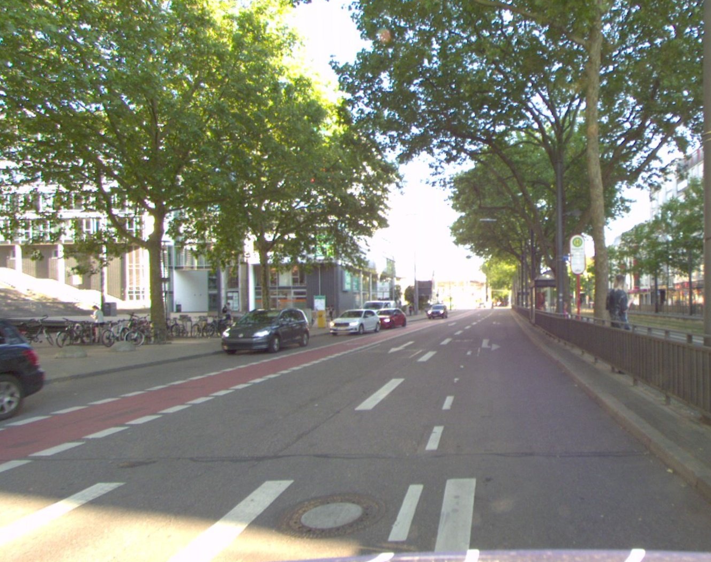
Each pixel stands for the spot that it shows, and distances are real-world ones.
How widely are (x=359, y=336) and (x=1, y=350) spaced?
63.7 ft

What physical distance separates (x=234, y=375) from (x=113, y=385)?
99.1 inches

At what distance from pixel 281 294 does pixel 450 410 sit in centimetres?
5745

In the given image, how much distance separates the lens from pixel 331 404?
340 inches

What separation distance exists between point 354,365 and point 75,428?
7.12 m

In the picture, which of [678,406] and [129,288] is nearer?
[678,406]

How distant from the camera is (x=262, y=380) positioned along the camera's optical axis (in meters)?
12.2

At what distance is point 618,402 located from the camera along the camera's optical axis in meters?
6.48

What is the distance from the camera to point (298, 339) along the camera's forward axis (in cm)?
2055

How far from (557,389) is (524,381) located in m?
1.24

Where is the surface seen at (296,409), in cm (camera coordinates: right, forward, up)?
(-89, 852, -216)

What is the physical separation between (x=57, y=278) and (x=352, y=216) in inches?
2167

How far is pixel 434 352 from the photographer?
54.2ft

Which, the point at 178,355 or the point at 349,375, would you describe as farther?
the point at 178,355

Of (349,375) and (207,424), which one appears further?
(349,375)

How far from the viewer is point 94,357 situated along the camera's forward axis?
735 inches

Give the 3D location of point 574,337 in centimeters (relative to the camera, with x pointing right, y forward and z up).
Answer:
(577, 1189, -148)

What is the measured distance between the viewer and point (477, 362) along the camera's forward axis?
13134 millimetres

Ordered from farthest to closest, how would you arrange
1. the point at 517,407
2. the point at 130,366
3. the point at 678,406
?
the point at 130,366 → the point at 517,407 → the point at 678,406

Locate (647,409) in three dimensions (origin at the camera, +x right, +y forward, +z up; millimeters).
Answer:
(4014, 5922, -1761)

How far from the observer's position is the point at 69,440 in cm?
770

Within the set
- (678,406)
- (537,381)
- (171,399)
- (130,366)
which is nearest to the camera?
(678,406)

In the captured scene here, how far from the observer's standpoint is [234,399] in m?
9.87
